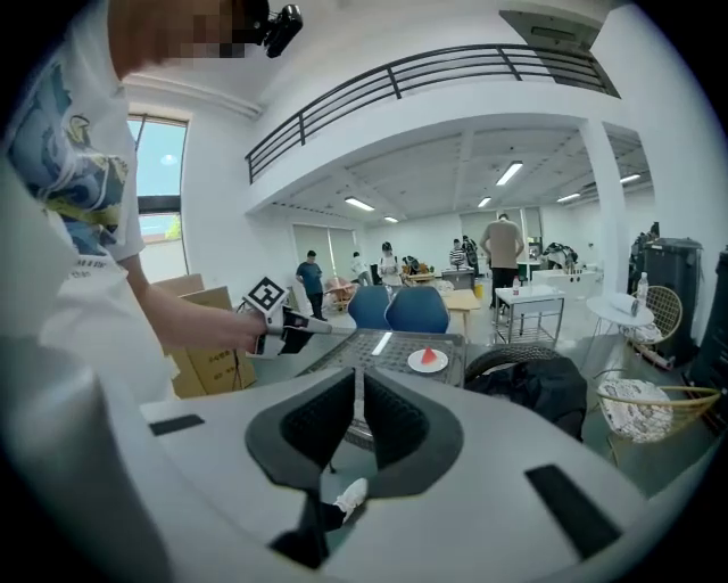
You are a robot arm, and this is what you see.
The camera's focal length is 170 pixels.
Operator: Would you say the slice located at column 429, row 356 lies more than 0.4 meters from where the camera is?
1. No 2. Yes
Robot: 2.
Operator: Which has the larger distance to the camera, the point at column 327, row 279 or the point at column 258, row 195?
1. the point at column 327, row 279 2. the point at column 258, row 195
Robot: 1.
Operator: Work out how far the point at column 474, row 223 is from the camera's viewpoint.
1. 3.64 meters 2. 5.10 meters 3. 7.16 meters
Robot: 2.
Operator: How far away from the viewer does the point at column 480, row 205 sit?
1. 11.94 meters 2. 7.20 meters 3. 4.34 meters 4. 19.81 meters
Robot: 3.
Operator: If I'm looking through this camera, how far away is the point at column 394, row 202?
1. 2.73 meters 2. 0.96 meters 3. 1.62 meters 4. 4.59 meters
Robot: 4.
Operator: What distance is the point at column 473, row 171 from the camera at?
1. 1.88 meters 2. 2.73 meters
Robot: 2.
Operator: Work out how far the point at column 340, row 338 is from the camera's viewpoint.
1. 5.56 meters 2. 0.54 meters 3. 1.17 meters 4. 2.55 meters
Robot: 4.
